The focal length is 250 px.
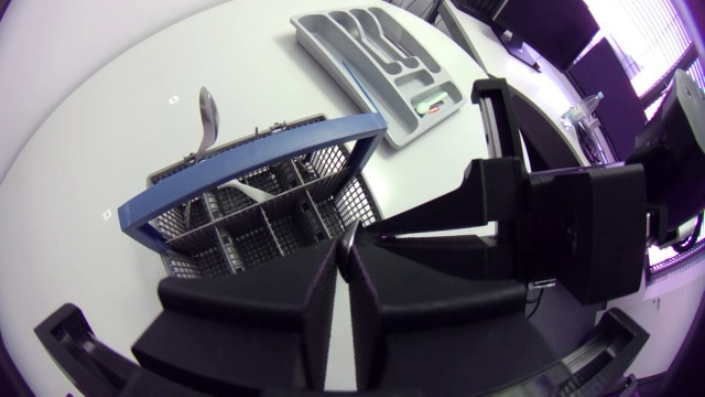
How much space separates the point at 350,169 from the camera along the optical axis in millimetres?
271

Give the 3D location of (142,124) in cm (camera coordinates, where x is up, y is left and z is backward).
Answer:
(9.9, 35.3, -33.1)

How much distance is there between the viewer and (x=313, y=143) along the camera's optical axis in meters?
0.155

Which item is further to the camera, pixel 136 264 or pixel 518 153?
pixel 136 264

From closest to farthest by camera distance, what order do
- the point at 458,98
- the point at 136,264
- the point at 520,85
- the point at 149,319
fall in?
the point at 149,319, the point at 136,264, the point at 458,98, the point at 520,85

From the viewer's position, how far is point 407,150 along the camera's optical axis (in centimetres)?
45.6

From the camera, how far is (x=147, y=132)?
328 millimetres

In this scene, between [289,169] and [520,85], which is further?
[520,85]

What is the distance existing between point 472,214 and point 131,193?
429 millimetres

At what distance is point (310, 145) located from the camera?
0.505 ft

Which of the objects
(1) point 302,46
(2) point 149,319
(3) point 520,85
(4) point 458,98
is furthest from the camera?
(3) point 520,85

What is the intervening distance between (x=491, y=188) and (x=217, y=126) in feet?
0.691

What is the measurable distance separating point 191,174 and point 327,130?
0.091 m

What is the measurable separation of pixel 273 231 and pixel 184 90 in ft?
1.025

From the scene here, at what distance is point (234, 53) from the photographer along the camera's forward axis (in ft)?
1.441

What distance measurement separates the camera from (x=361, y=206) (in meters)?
0.291

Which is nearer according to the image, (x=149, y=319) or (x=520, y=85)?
(x=149, y=319)

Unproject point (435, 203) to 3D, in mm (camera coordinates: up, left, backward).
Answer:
(-11, -44, -112)

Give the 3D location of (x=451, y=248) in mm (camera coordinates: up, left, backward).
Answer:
(-32, -51, -107)

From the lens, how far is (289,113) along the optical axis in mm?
417

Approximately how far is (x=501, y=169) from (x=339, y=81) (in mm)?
407

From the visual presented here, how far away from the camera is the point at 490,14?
3.013 ft

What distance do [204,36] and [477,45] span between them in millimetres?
954
